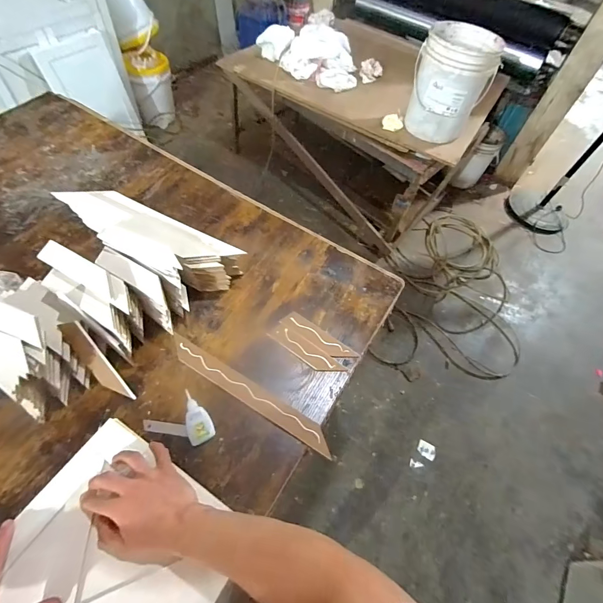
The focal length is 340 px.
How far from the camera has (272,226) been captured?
86.2 cm

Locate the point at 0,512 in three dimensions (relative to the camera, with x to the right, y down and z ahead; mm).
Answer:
(-435, 304, 527)

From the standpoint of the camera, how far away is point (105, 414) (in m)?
0.610

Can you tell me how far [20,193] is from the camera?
86.0 cm

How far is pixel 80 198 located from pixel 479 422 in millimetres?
1640

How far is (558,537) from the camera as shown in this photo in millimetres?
1322

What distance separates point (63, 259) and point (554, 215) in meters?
2.744

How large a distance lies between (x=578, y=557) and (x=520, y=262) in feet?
4.780

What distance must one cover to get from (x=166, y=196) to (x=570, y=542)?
1853 millimetres

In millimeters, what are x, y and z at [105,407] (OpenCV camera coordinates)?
(-337, 182, 616)

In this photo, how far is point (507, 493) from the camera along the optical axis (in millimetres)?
1406

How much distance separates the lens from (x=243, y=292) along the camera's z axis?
0.761 meters

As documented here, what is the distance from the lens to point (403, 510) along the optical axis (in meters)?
1.346

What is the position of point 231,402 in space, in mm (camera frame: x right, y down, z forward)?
(-123, 180, 631)

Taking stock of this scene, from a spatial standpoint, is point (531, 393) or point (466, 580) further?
point (531, 393)

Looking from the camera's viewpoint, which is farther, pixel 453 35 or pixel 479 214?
pixel 479 214

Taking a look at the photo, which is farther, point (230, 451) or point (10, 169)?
point (10, 169)

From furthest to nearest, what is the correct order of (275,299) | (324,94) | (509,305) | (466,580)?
(509,305)
(324,94)
(466,580)
(275,299)

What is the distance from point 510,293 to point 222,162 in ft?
6.800

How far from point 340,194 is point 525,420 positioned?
139.0 cm

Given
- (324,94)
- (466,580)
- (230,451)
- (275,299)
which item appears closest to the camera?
(230,451)

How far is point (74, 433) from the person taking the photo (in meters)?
0.590

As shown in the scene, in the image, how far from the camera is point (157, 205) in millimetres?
861
